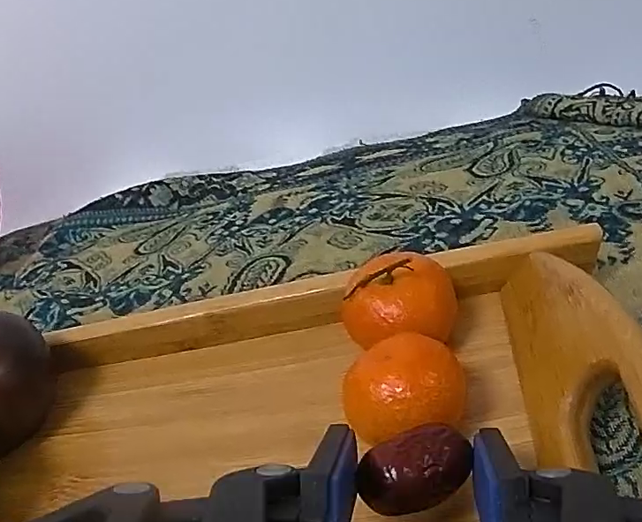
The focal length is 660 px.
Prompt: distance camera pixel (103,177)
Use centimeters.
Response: Approx. 65.1cm

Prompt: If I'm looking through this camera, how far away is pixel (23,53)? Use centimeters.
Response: Approx. 60.0cm

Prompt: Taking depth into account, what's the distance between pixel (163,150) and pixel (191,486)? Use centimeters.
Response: Approx. 47.6cm

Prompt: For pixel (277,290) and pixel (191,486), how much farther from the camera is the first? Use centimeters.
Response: Approx. 6.1cm

